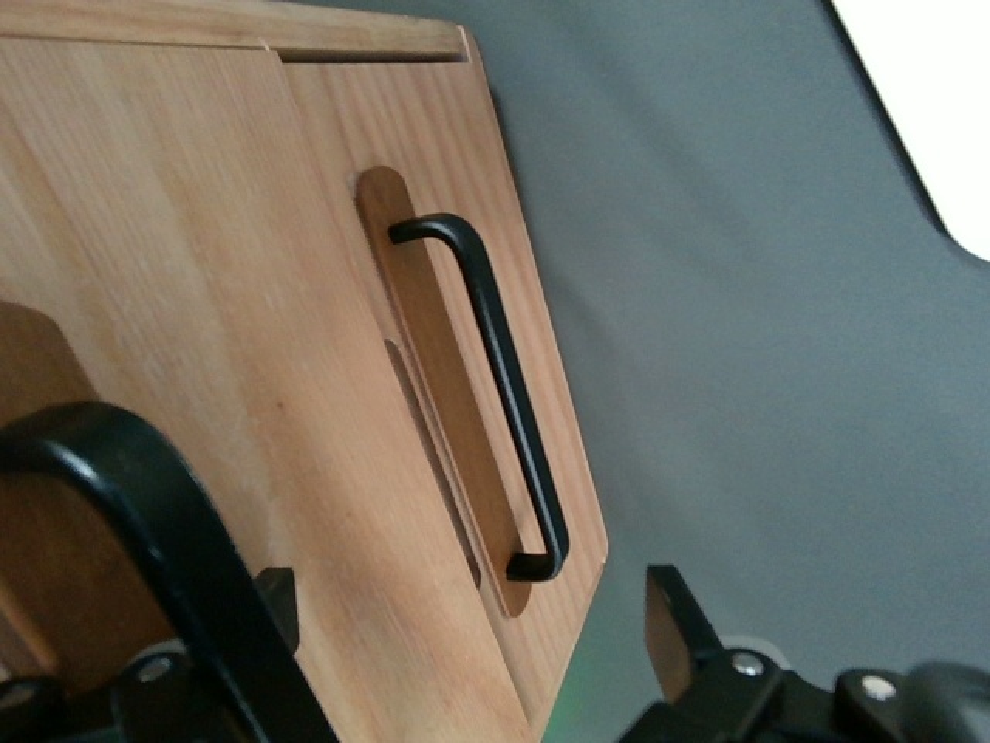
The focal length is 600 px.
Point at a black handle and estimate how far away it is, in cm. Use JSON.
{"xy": [98, 448], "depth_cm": 8.5}
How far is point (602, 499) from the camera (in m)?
0.407
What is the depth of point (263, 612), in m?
0.100
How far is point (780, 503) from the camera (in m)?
0.353
